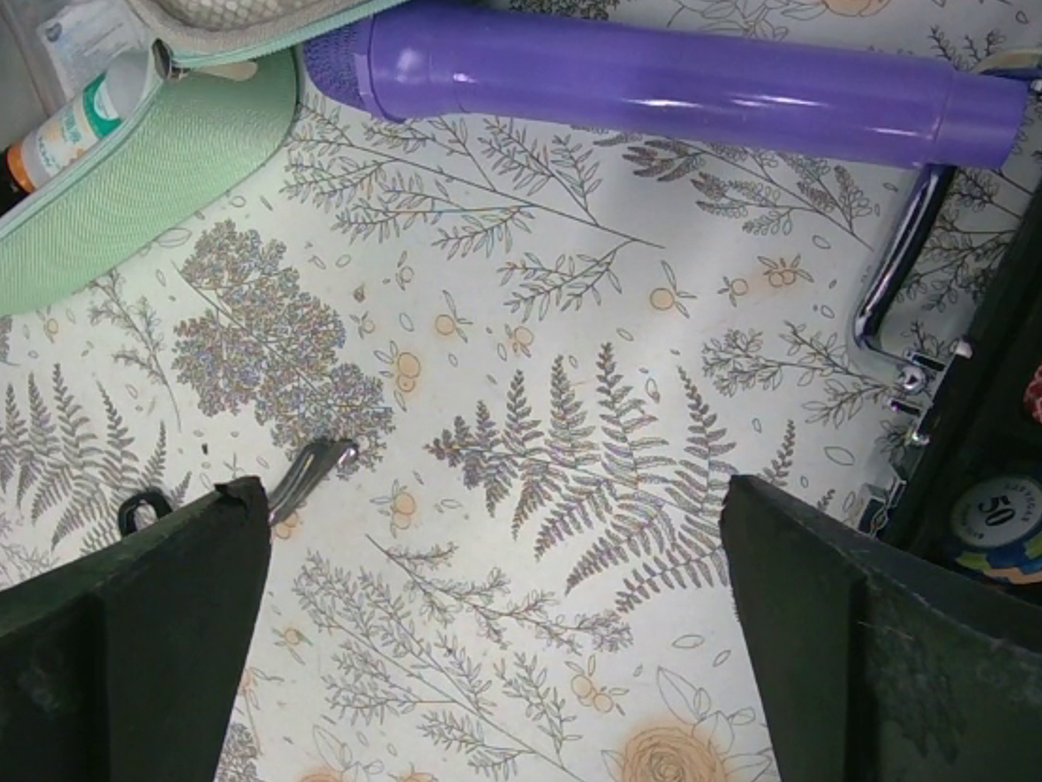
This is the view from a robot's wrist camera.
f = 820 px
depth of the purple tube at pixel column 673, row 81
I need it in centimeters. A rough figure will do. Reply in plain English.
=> 25 centimetres, roughly.
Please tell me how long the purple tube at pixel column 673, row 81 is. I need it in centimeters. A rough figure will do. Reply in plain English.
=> Best guess, 23 centimetres.
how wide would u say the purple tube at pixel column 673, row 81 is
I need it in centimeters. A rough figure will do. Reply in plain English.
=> Best guess: 3 centimetres.
